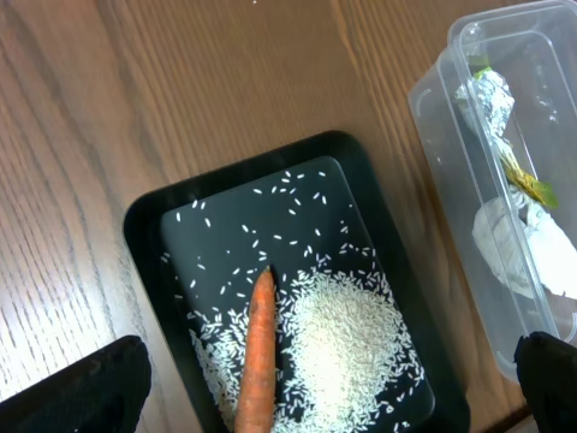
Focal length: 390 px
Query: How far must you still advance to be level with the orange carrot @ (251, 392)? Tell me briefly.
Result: The approach-axis offset between the TCP and the orange carrot @ (251, 392) is 133 mm.
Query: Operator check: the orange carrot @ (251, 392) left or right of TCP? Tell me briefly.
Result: The orange carrot @ (251, 392) lies to the gripper's left.
